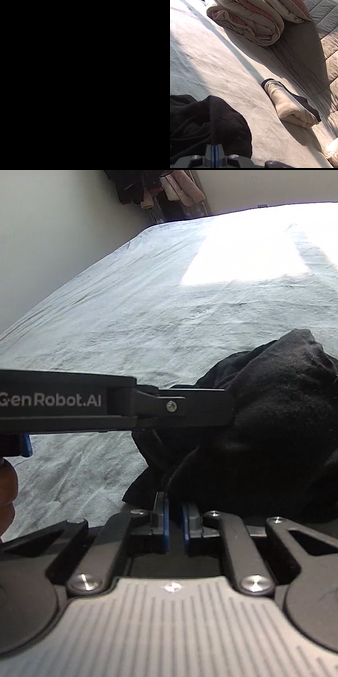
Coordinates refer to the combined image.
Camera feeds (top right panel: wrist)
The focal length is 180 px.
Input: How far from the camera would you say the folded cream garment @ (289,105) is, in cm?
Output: 53.6
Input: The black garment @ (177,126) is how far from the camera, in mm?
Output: 165
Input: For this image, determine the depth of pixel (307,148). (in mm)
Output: 519
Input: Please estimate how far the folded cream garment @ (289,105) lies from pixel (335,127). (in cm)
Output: 43.5
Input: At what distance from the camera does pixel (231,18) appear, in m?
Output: 1.025
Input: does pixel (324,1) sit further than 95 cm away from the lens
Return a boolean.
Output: True
